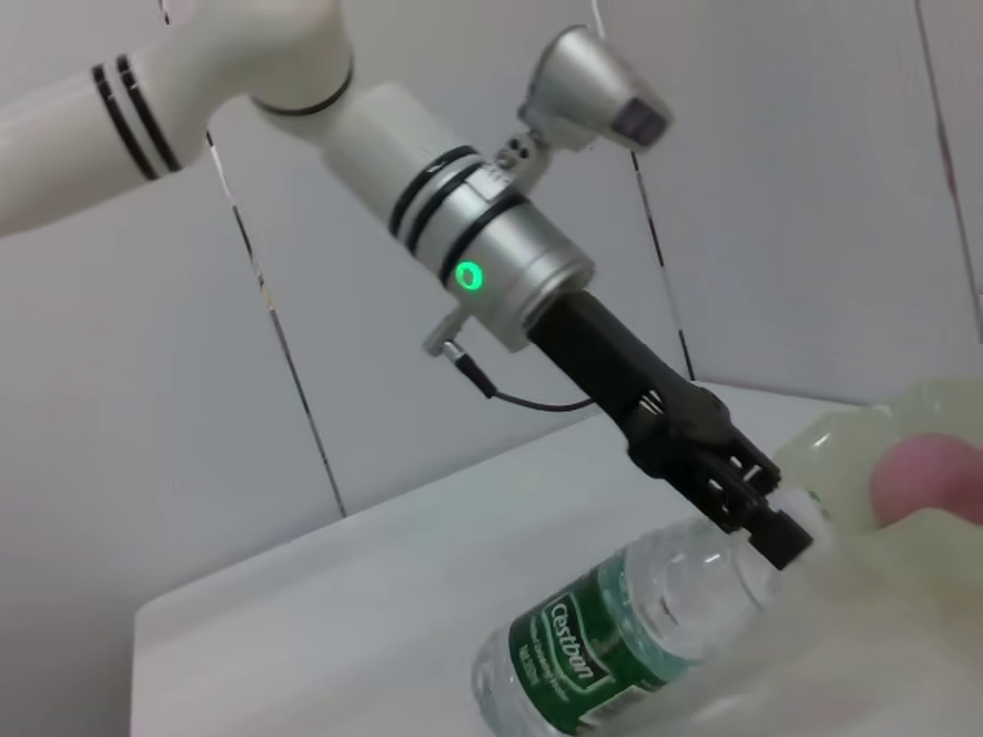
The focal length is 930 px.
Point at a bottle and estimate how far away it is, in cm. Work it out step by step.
Location: (670, 599)
Edge pixels: (585, 576), (659, 689)
Apparent size = sqrt((659 - 585)^2 + (689 - 576)^2) = 135 px
Physical size ≈ 5.6 cm
Depth = focal length * physical size / apparent size = 930 * 5.6 / 135 = 38.6 cm
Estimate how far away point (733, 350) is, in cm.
93.5
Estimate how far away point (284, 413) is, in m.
0.896
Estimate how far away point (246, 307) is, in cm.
87.3
